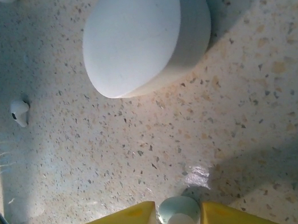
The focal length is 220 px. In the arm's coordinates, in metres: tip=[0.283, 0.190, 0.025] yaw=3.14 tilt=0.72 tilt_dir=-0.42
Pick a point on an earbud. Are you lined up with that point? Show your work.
Earbud: pixel (177, 219)
Going straight down, the gripper lands at: (181, 210)
Gap right in the image ≈ -0.001 m
Gap up in the image ≈ -0.003 m
Image right, in the arm's axes = (cos(yaw), sin(yaw)) = (cos(3.14), sin(3.14)) = (-1.000, 0.002)
Image up, in the arm's axes = (-sin(yaw), cos(yaw)) = (-0.002, -1.000)
Move = gap right · image right + gap up · image up = -0.001 · (-1.000, 0.002) + (-0.003) · (-0.002, -1.000) = (0.001, 0.003) m
Goal = tip + move = (0.283, 0.190) + (0.001, 0.003) = (0.284, 0.193) m
Distance to move = √(0.001² + 0.003²) = 0.003 m
Lined up (within 0.02 m)? 0.003 < 0.02, so yes
